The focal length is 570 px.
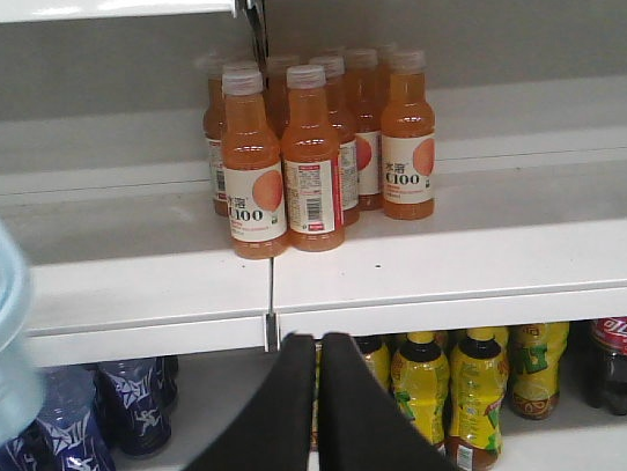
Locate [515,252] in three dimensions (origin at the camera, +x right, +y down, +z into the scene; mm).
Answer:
(215, 19, 609)

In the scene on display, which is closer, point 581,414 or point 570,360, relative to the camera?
point 581,414

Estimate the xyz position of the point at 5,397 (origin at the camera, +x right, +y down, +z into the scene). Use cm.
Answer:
(-16.7, 8.8, 31.5)

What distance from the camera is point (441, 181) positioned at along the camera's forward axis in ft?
2.680

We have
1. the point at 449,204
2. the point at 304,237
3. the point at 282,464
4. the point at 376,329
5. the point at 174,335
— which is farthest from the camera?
the point at 449,204

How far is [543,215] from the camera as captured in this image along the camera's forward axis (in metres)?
0.689

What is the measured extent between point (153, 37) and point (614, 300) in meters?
0.622

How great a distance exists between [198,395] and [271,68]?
508 millimetres

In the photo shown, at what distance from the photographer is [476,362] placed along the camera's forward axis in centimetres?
65.1

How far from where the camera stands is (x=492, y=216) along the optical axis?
2.289ft

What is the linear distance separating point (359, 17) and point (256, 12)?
13.7 centimetres

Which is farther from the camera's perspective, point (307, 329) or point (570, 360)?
point (570, 360)

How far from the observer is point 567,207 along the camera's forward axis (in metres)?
0.709

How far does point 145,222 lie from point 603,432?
662 mm

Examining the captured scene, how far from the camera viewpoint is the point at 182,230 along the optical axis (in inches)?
25.73

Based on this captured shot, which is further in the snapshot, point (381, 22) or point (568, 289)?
point (381, 22)

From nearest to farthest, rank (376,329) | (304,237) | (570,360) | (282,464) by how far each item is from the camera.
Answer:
1. (282,464)
2. (376,329)
3. (304,237)
4. (570,360)

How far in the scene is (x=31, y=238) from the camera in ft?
2.350

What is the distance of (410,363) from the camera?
65.9 cm

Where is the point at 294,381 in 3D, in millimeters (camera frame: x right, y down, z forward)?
(-3, 24, 94)

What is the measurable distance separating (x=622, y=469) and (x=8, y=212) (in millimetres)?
868

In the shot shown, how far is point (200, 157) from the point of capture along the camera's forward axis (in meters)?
0.821

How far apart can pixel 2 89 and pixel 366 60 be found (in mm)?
481
